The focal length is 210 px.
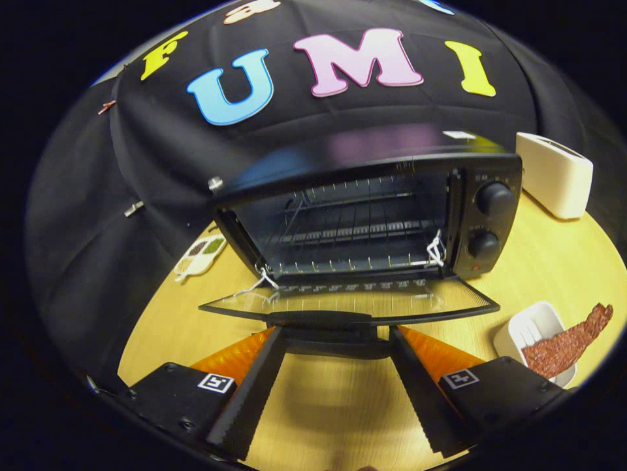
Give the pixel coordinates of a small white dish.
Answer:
(530, 324)

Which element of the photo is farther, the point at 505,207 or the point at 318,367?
the point at 318,367

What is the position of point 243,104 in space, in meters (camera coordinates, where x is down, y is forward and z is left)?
(-0.478, 0.536, 0.236)

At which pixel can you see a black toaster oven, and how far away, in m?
(484, 216), 0.153 m

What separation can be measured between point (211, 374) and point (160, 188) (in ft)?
2.950

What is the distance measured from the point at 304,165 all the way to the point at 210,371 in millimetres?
200

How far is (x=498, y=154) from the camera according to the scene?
11.5 cm

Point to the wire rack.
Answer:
[360,239]

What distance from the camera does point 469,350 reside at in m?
0.148

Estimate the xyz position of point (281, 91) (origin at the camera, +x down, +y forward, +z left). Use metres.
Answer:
(-0.504, 0.504, 0.110)

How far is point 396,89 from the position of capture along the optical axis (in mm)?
452

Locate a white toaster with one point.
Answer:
(556,173)

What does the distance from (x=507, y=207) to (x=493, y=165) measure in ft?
0.153

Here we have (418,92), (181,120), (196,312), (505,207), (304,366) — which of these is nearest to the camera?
(505,207)

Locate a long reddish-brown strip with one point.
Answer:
(569, 343)

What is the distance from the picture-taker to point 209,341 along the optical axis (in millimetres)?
273

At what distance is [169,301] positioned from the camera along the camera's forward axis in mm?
395

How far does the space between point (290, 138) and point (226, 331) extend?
2.001 feet

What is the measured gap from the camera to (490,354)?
0.432 ft

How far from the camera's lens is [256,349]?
0.357ft

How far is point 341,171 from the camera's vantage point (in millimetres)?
160
